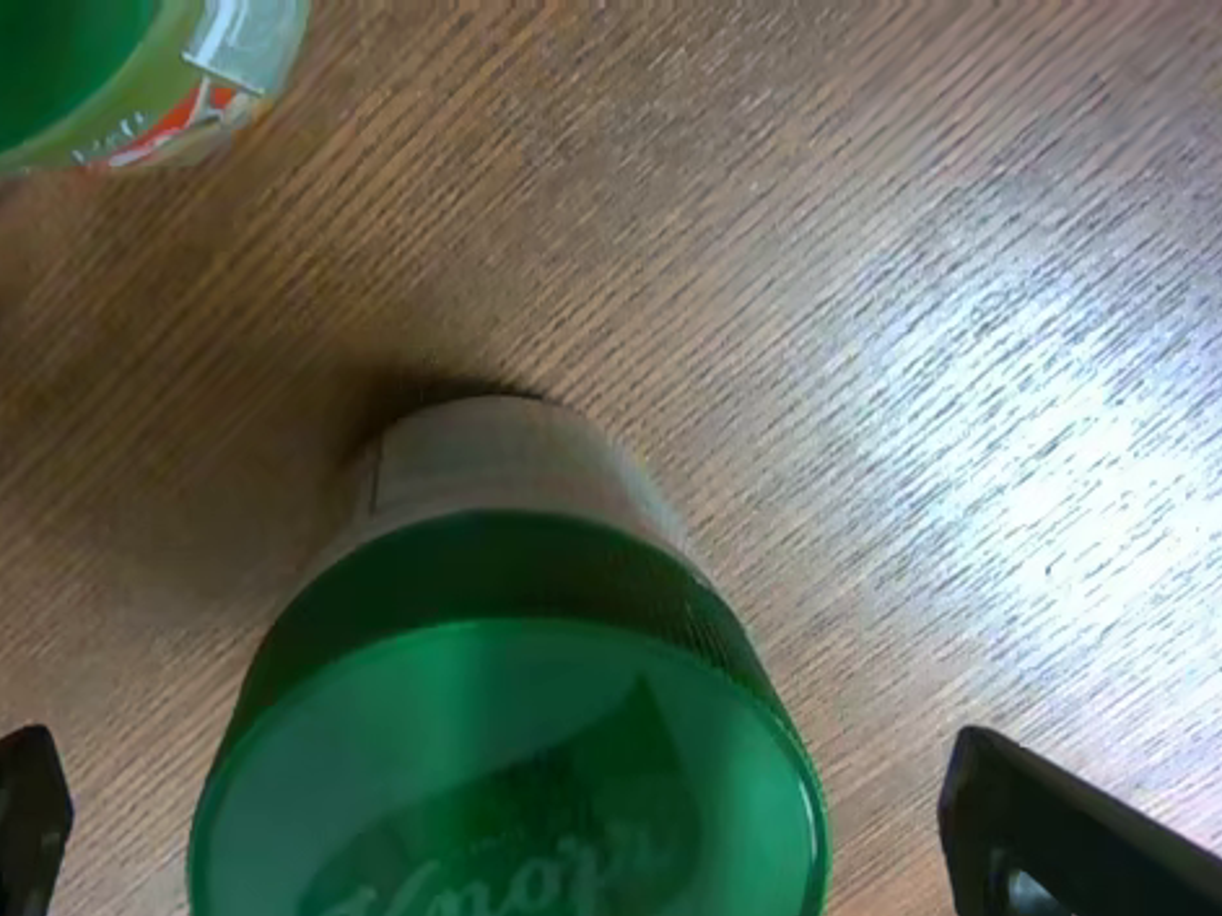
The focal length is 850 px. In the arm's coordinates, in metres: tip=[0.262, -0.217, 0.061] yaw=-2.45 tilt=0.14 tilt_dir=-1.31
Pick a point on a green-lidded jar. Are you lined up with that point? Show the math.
Green-lidded jar: at (509, 753)
Where the gripper would land: (512, 773)
Gap right in the picture ≈ -0.001 m
Gap up in the picture ≈ 0.011 m
Picture right, in the arm's axes = (cos(yaw), sin(yaw)) = (cos(-2.45), sin(-2.45)) = (-0.770, -0.638)
Picture up, in the arm's axes = (-sin(yaw), cos(yaw)) = (0.638, -0.770)
Move = gap right × picture right + gap up × picture up = -0.001 × (-0.770, -0.638) + 0.011 × (0.638, -0.770) = (0.008, -0.008) m
Goal = tip + move = (0.262, -0.217) + (0.008, -0.008) = (0.270, -0.225) m
Distance to move = √(0.008² + (-0.008)²) = 0.011 m
Lined up (within 0.02 m)? 0.011 < 0.02, so yes
